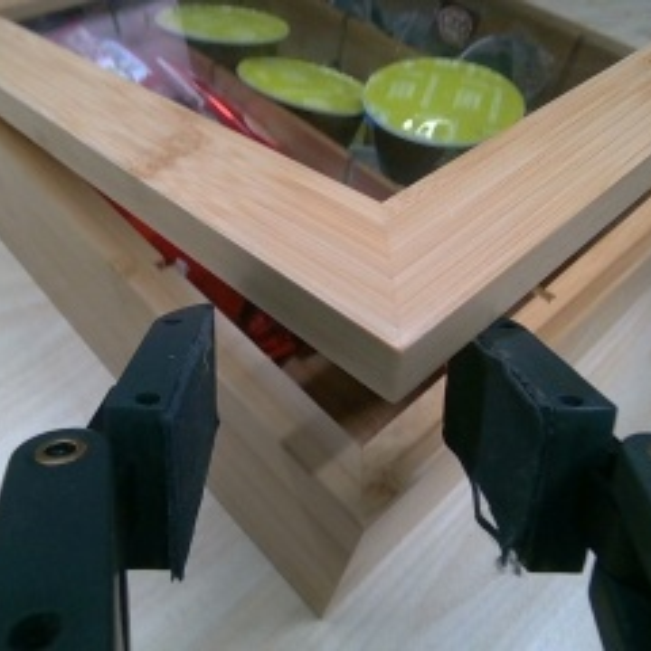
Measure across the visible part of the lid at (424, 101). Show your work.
True span ≈ 5.2 cm
Endpoints: (364, 101), (522, 101)
Apparent span = 522 − 364 = 158 px
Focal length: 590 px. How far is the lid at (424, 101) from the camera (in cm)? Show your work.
Depth = focal length × true span / apparent span = 590 × 5.2 / 158 = 19.4 cm
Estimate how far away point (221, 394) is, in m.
0.131
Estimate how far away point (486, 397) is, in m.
0.085
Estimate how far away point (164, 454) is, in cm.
7.2
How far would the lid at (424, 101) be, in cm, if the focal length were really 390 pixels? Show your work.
Depth = focal length × true span / apparent span = 390 × 5.2 / 158 = 12.8 cm
